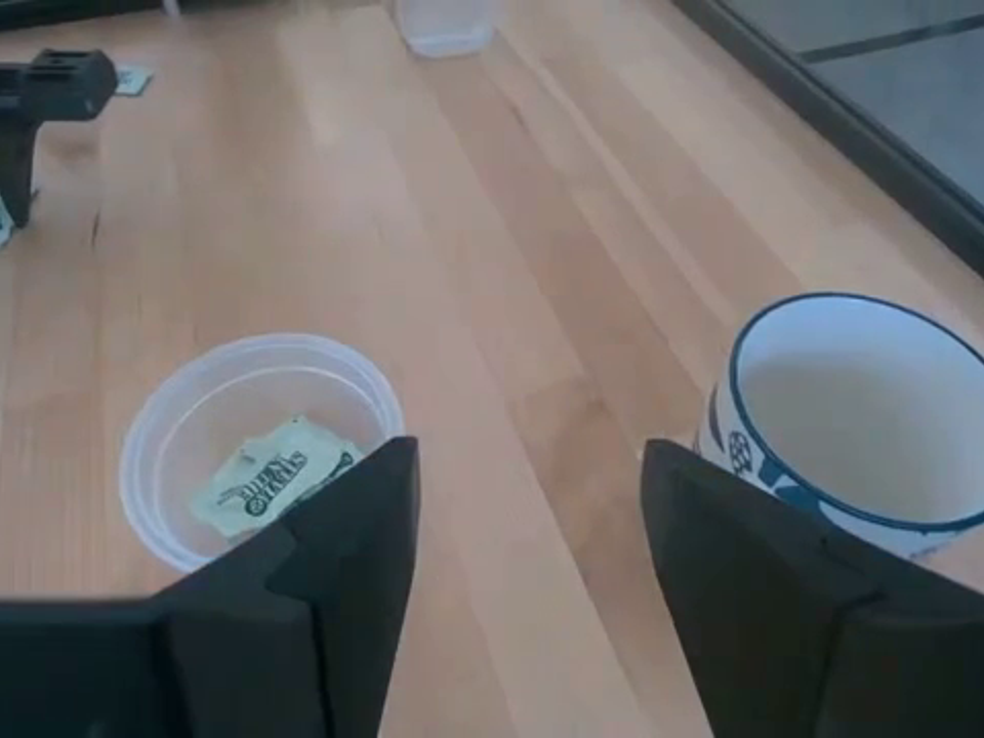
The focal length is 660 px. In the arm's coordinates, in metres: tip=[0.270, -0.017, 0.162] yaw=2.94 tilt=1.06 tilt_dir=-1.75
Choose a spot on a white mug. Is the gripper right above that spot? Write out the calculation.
White mug: at (866, 421)
Where the gripper would land: (512, 723)
Error right in the image ~ 0.127 m
Error up in the image ~ 0.082 m
Image right, in the arm's axes = (cos(yaw), sin(yaw)) = (cos(2.94), sin(2.94)) = (-0.980, 0.200)
Image up, in the arm's axes = (-sin(yaw), cos(yaw)) = (-0.200, -0.980)
Move = error right * image right + error up * image up = 0.127 * (-0.980, 0.200) + 0.082 * (-0.200, -0.980) = (-0.141, -0.055) m
Target = tip + move = (0.270, -0.017) + (-0.141, -0.055) = (0.129, -0.072) m
Distance to move = sqrt((-0.141)**2 + (-0.055)**2) = 0.151 m
Lined up (within 0.02 m)? 0.151 >= 0.02, so no
